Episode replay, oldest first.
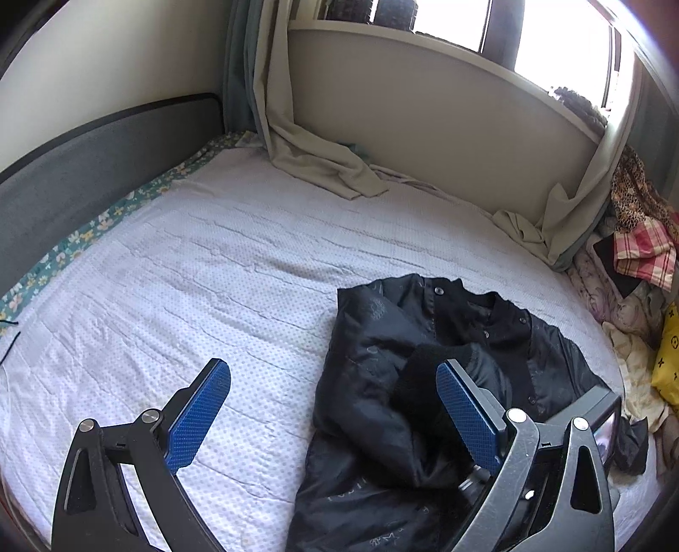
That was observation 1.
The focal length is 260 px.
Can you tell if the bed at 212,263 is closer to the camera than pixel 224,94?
yes
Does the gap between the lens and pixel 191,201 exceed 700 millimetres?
no
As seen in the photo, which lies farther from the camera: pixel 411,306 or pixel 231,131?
pixel 231,131
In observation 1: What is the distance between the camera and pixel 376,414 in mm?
227 millimetres
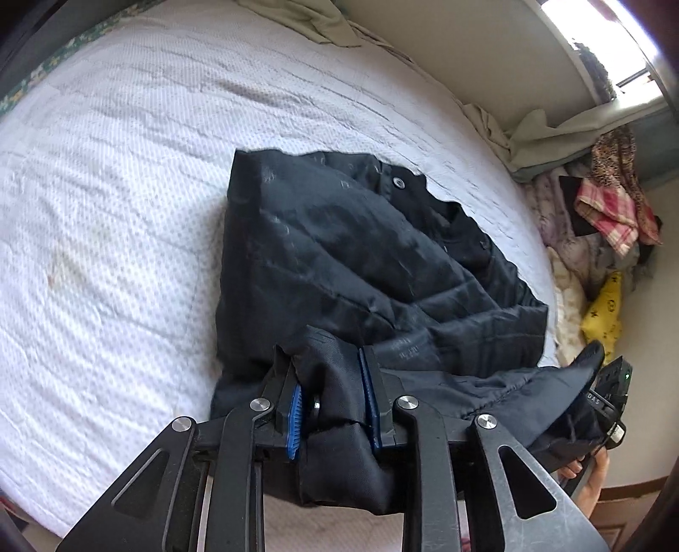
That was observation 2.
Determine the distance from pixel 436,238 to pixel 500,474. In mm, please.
310 millimetres
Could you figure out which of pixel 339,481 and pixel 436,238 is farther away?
pixel 436,238
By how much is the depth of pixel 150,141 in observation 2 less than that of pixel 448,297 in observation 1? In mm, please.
186 millimetres
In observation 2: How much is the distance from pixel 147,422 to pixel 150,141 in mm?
265 millimetres
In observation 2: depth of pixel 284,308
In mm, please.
156 millimetres
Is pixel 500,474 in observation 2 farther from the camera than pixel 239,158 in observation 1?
no
